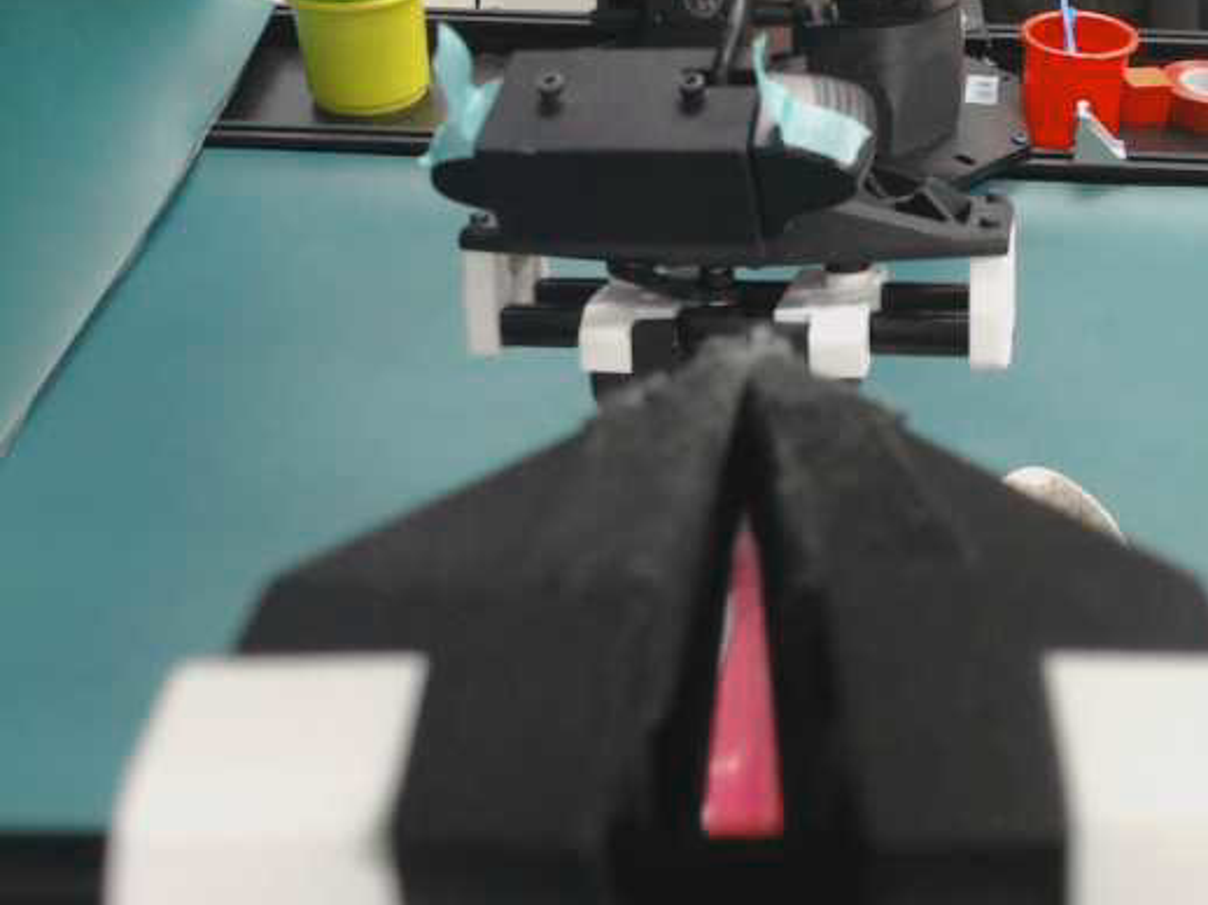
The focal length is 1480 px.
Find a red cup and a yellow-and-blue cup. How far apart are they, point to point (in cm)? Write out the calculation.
Red cup: pixel (1080, 71), depth ≈ 80.0 cm
Yellow-and-blue cup: pixel (355, 17), depth ≈ 81.1 cm
Gap in the image plane ≈ 39.5 cm
Depth gap = 81.1 − 80.0 = 1.1 cm
Straight-line distance = √(gap in the image plane² + depth gap²) = √(39.5² + 1.1²) = 39.5 cm
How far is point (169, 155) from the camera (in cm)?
74.6
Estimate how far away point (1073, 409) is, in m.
0.608
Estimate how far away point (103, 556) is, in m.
0.543
